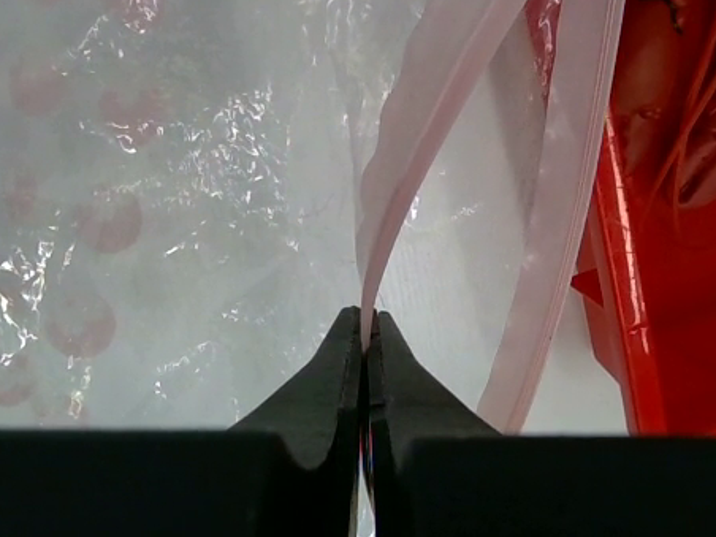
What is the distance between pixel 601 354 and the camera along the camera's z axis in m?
0.33

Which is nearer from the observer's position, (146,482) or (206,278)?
(146,482)

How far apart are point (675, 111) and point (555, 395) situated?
0.538 ft

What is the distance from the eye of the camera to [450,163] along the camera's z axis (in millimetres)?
300

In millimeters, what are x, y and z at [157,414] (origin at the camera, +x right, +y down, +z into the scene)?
(-101, 74, 318)

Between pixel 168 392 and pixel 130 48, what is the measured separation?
0.17 m

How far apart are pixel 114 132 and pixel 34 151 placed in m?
0.04

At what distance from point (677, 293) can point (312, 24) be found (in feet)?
0.77

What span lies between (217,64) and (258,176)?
2.09 inches

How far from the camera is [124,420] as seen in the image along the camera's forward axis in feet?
1.04

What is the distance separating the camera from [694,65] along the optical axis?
278 mm

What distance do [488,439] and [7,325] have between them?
0.31 metres

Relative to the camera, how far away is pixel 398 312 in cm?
32.0

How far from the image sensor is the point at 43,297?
0.962 feet

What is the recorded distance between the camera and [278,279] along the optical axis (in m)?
0.31

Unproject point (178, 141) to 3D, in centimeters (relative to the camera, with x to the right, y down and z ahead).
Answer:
(-8.1, -5.8, 28.0)

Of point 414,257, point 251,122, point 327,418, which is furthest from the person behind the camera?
point 414,257

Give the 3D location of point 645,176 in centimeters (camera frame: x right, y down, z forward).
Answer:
(14.3, -4.6, 30.1)

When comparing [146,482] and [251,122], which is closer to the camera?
[146,482]

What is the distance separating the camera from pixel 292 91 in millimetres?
280

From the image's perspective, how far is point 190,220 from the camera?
0.957ft

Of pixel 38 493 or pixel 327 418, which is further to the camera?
pixel 327 418

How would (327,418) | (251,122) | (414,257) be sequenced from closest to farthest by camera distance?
1. (327,418)
2. (251,122)
3. (414,257)
